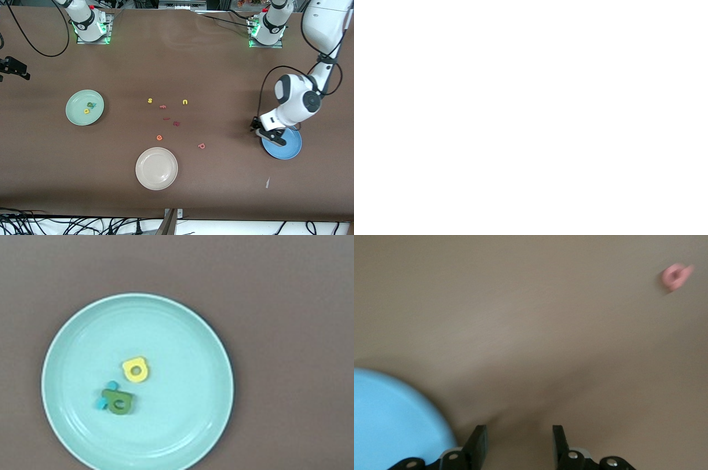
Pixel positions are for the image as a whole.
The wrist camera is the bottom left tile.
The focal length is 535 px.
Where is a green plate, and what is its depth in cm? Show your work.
Position in the image: (73, 430)
Opposite edges: (70, 319), (206, 455)
Apparent size = sqrt((206 - 70)^2 + (455 - 319)^2) = 192 px
True size: about 20.1 cm
Distance = focal length * true size / apparent size = 535 * 20.1 / 192 = 56.0 cm
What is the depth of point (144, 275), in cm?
55.5
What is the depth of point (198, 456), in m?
0.56
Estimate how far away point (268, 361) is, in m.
0.56
